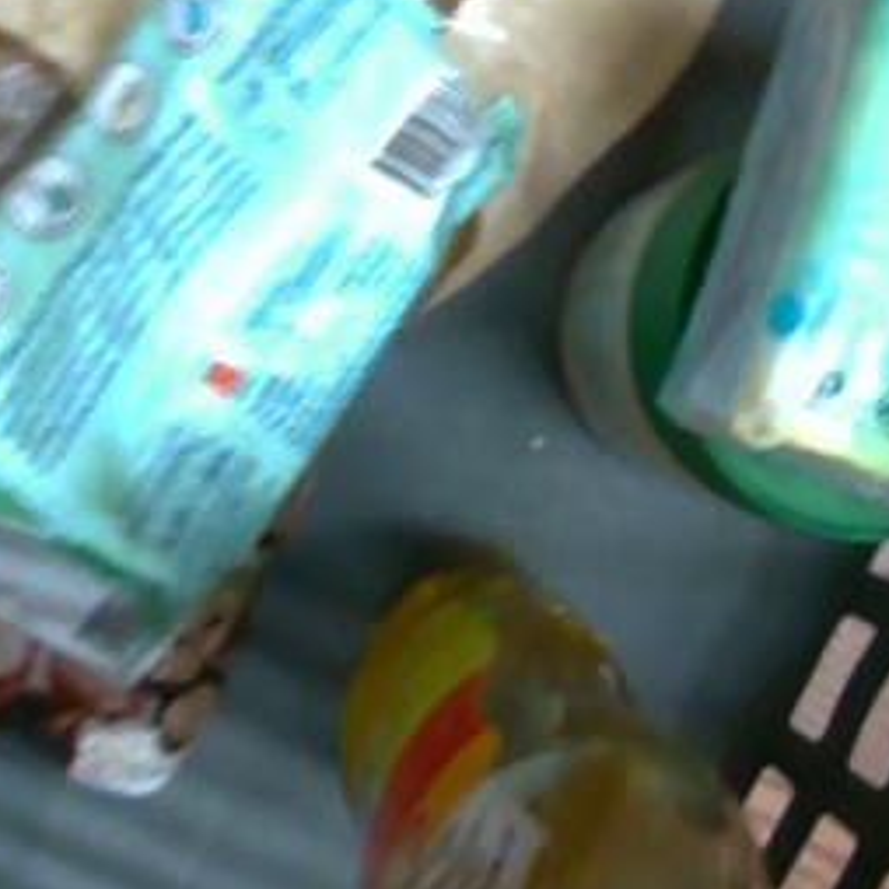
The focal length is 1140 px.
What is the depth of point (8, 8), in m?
0.192
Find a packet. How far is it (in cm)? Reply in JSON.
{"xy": [103, 369], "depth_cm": 18.1}
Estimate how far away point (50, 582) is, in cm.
21.0
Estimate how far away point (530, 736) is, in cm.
14.6
